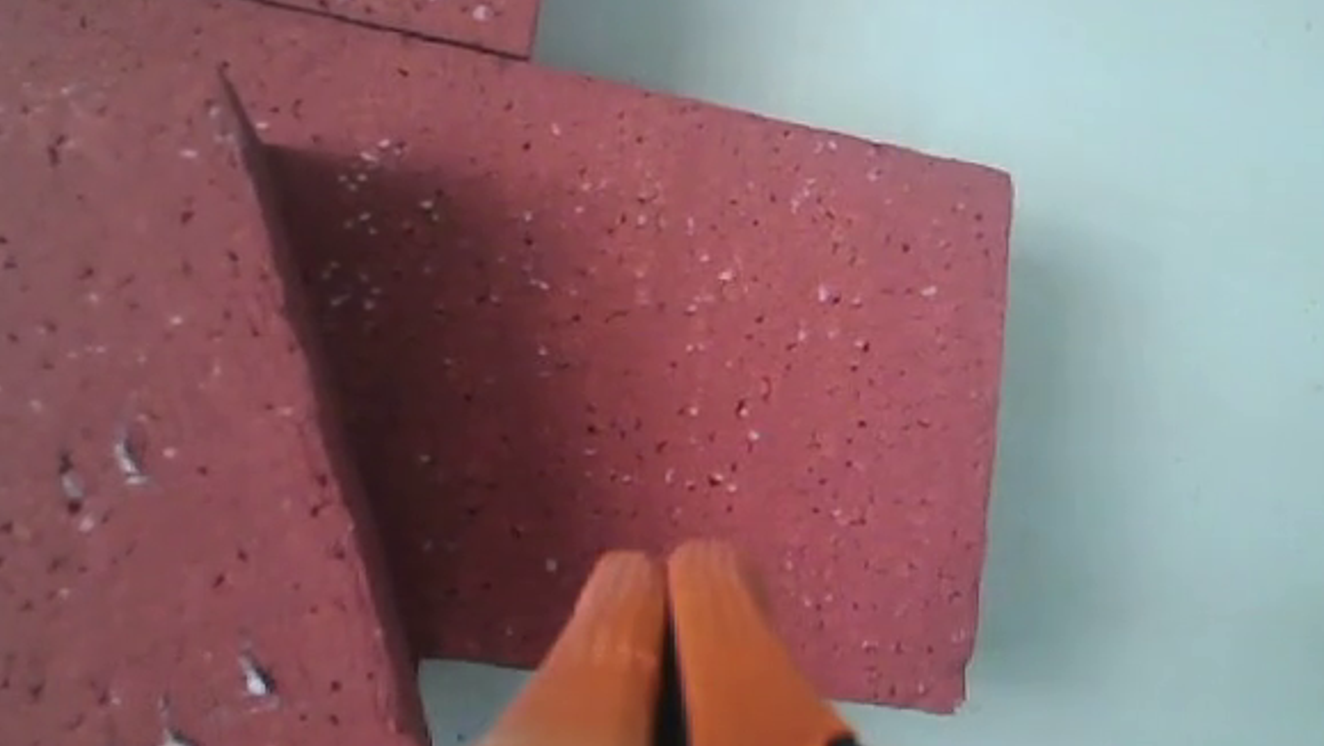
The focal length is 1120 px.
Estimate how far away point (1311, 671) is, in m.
0.31
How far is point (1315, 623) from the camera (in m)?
0.31
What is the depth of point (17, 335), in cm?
15.7
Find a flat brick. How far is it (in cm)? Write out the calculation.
Position in the image: (705, 360)
Endpoints: (433, 652), (552, 74)
Apparent span = sqrt((552 - 433)^2 + (652 - 74)^2) = 590 px
Actual span ≈ 11.6 cm
Depth = focal length * actual span / apparent span = 1120 * 11.6 / 590 = 22.0 cm
